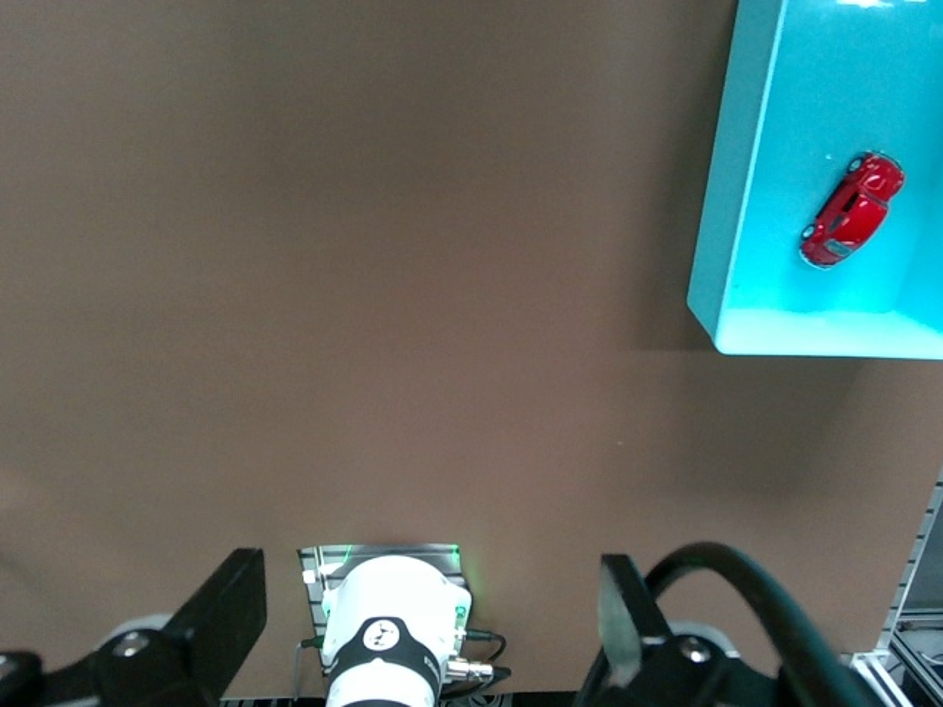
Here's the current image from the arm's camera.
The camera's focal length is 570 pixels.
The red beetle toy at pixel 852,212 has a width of 2 in.
